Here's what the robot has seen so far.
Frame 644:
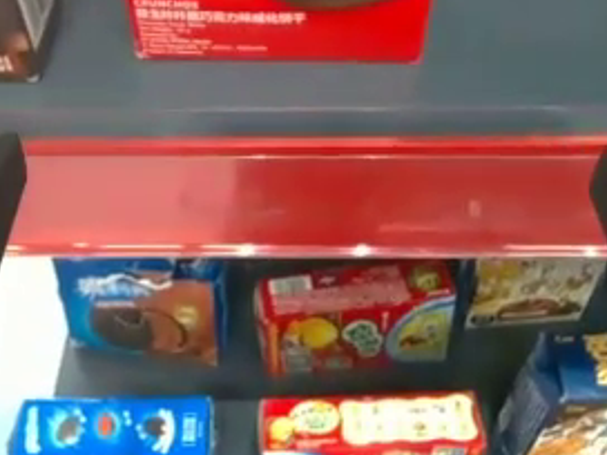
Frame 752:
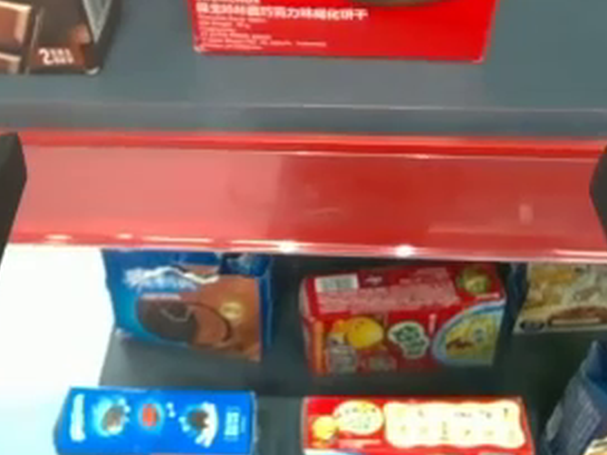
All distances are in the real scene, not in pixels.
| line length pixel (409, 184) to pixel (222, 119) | 6 cm |
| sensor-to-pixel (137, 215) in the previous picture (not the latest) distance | 22 cm |
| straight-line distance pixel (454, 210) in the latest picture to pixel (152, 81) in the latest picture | 10 cm |
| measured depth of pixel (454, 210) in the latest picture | 22 cm |
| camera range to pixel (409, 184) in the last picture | 22 cm |
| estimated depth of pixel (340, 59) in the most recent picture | 23 cm |
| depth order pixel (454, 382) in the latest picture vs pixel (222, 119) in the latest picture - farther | pixel (454, 382) in the latest picture |
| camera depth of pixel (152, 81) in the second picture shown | 23 cm |
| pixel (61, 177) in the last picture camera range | 22 cm |
